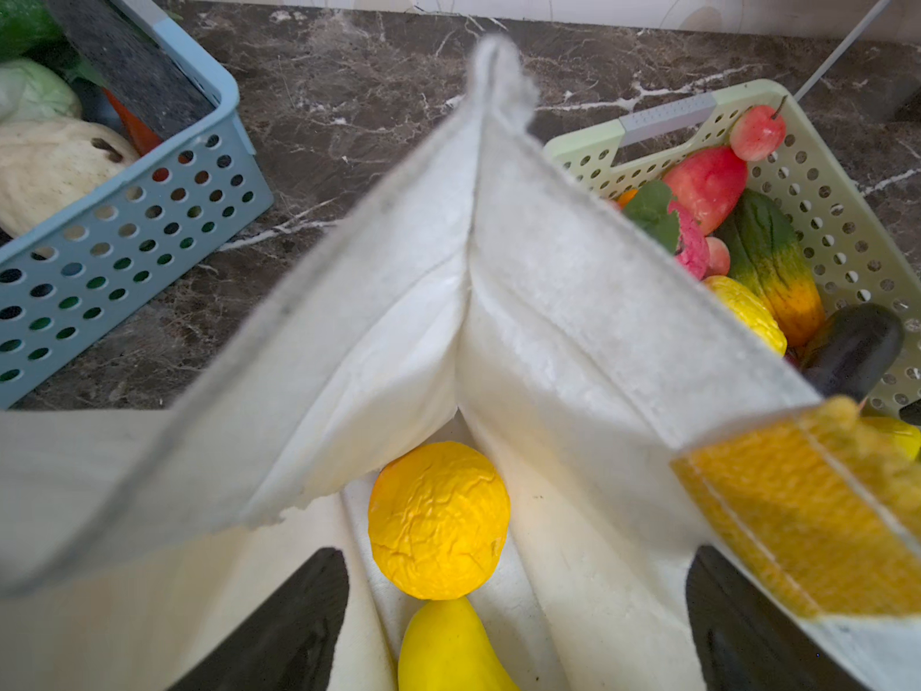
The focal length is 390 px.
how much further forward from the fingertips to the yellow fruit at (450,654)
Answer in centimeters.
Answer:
approximately 4.6 cm
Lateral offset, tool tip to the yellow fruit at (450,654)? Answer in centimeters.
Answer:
left 3.0 cm
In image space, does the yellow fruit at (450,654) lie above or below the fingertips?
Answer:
below
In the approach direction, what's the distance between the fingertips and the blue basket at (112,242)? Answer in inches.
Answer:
approximately 5.7 in
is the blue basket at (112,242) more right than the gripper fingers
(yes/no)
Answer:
no
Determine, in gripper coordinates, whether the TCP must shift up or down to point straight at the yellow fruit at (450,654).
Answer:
down
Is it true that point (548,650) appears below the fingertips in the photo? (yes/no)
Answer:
yes
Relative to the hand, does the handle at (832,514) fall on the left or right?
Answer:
right
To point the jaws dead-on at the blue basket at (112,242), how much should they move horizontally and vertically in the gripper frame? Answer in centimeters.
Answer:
left 20.6 cm and up 4.4 cm
